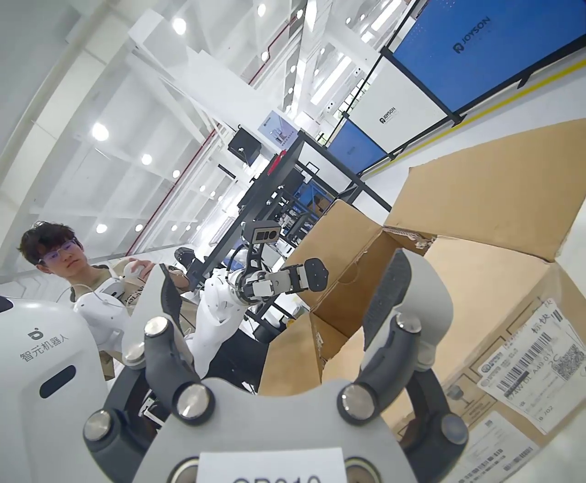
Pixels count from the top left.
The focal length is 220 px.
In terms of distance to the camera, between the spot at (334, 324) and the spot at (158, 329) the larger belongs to the spot at (334, 324).
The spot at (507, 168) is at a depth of 21.0 cm.
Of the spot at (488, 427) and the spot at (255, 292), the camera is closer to the spot at (488, 427).
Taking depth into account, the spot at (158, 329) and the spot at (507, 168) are 31.8 cm apart.
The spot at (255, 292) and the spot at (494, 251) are 30.5 cm apart.
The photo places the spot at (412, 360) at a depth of 6.5 cm.
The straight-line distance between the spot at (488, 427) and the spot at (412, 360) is 19.7 cm.
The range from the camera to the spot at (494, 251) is 18.4 cm.
